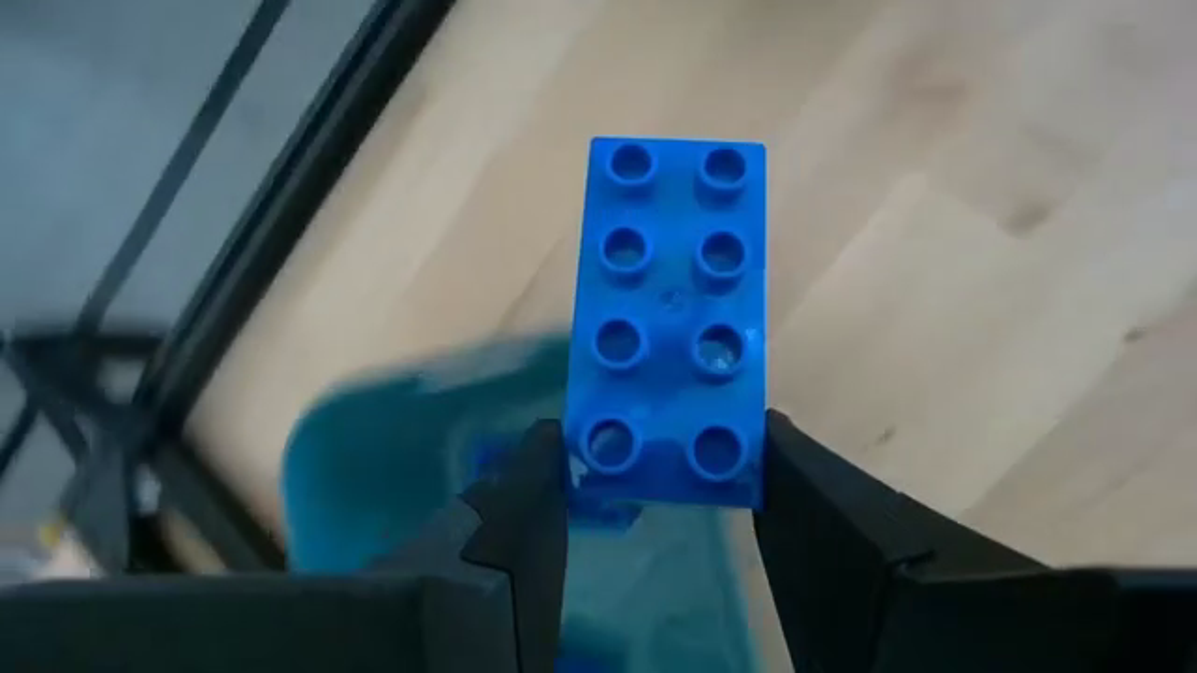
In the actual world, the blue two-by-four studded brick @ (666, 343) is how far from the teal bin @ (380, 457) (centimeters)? 16.8 cm
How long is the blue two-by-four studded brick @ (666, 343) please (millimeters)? 61 mm
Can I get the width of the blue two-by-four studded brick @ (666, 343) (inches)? 1.2 in
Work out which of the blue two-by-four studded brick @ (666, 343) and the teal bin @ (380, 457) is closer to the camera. the blue two-by-four studded brick
